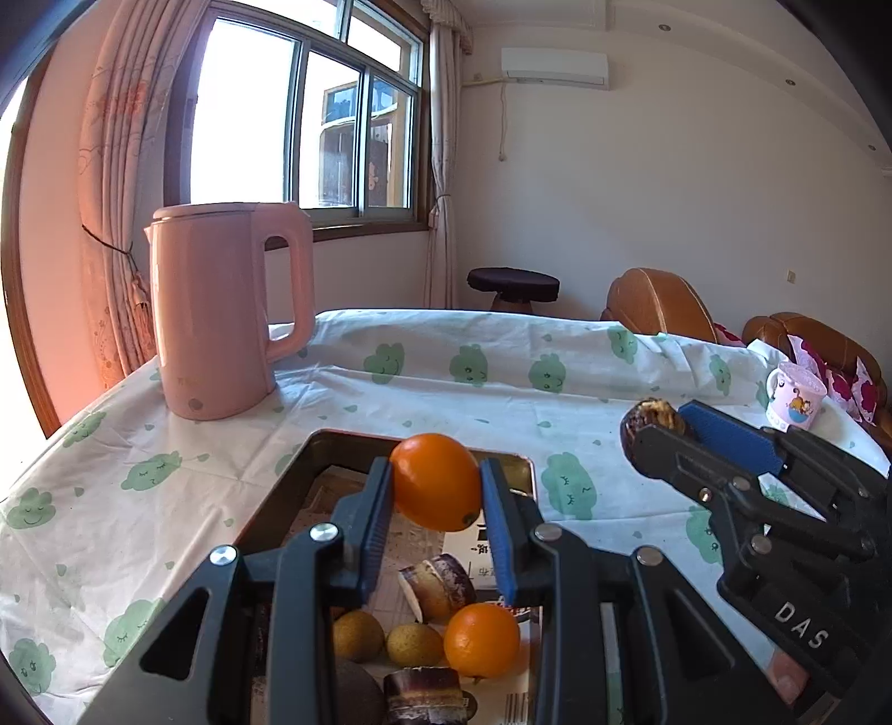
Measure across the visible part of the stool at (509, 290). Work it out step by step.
Physical size ≈ 55.2 cm
Edges: (469, 286), (558, 295)
Apparent size = √((558 − 469)² + (295 − 286)²) = 89 px
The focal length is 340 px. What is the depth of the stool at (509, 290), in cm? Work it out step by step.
Depth = focal length × physical size / apparent size = 340 × 55.2 / 89 = 210.9 cm
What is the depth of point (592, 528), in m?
0.204
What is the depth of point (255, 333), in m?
0.313
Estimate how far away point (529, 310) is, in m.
2.119
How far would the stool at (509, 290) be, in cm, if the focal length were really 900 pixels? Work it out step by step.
Depth = focal length × physical size / apparent size = 900 × 55.2 / 89 = 558.2 cm
